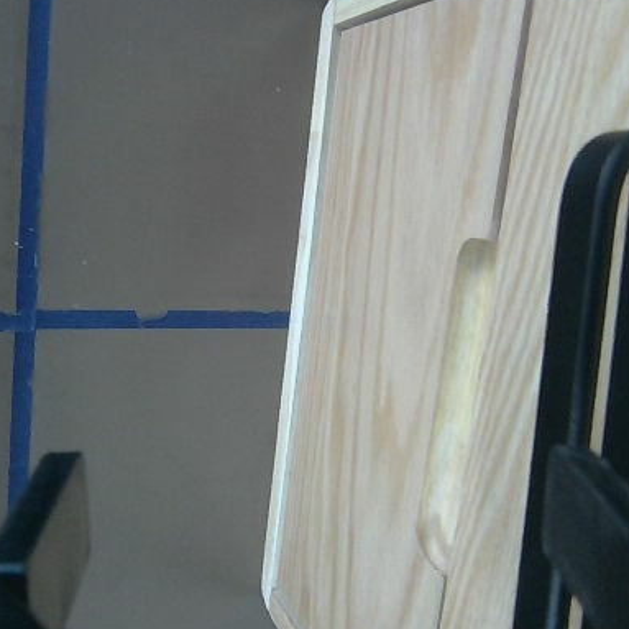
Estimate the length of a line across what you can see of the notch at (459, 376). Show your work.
Actual span ≈ 12.2 cm
Edge pixels: (431, 561), (481, 240)
Apparent span = √((481 - 431)² + (561 - 240)²) = 325 px
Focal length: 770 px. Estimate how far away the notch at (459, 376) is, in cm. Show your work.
Distance from the camera = focal length × actual span / apparent span = 770 × 12.2 / 325 = 28.9 cm
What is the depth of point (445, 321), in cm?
28.7
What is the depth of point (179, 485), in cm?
42.0
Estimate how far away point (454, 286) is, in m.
0.284
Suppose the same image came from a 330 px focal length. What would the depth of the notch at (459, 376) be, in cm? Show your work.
Distance from the camera = focal length × actual span / apparent span = 330 × 12.2 / 325 = 12.4 cm
